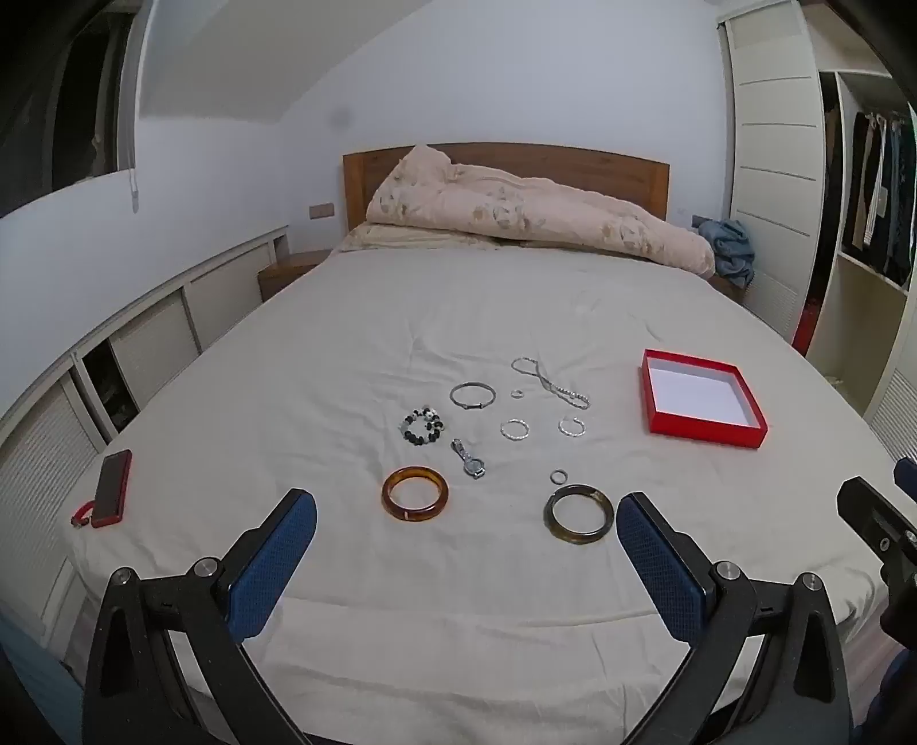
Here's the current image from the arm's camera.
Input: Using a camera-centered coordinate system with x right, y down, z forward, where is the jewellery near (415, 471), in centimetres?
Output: (-6.0, 9.8, 40.9)
